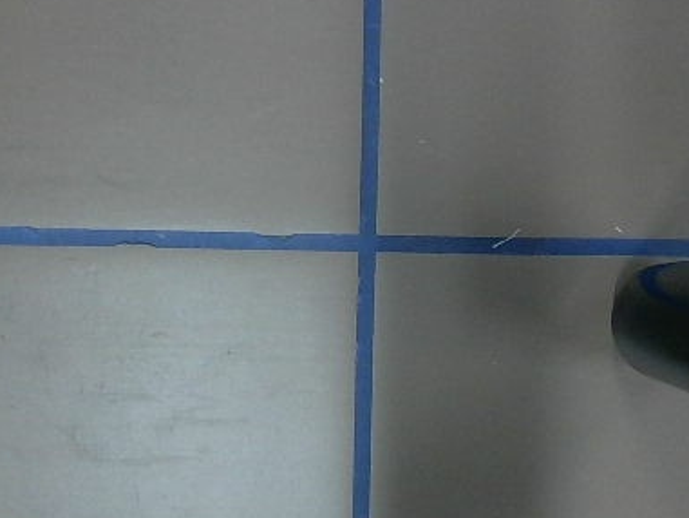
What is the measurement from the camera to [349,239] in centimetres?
48.3

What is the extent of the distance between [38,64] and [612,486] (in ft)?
1.346

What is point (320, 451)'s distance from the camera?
48.7cm

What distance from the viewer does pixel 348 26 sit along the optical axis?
0.479 meters

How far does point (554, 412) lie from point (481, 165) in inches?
5.89

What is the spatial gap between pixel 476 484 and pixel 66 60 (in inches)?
13.34

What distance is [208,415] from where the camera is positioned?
1.598 ft

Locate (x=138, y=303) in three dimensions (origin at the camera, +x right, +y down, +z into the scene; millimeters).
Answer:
(-119, 26, 486)

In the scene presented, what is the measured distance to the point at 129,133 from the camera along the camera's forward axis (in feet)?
1.585

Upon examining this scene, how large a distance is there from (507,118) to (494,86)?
0.020 m

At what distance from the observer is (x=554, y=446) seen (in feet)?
1.590

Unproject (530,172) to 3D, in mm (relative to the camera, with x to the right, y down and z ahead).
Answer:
(107, -49, 480)

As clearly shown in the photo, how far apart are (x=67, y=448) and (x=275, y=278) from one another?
0.518ft

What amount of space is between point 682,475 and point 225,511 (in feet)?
0.890

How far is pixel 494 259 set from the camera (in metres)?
0.482

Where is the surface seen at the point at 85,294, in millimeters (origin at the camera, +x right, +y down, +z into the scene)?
(-149, 21, 486)

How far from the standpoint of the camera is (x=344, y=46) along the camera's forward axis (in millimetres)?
480

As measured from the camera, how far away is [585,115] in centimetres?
47.9
